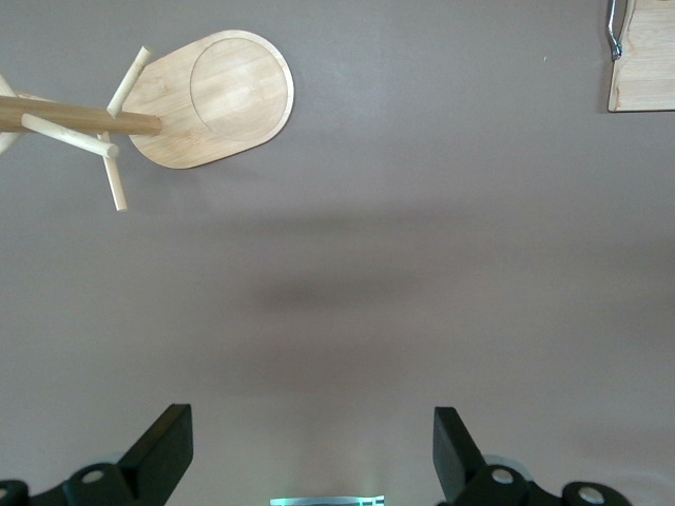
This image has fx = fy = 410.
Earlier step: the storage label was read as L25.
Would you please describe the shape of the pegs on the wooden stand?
The pegs are straight, slender rods with a roughly cylindrical shape.
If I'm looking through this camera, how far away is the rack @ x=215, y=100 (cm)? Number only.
50.3
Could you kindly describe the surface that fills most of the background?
It is a plain, smooth-looking grey surface with some soft shadows on it.
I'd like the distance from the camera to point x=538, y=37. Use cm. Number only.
49.7
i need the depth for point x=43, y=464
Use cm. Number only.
66.4
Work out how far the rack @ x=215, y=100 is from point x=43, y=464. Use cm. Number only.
64.8
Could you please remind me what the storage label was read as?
The storage label was read as L25.
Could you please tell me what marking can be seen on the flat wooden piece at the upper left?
It has a thin circular outline on its wider, rounded end.
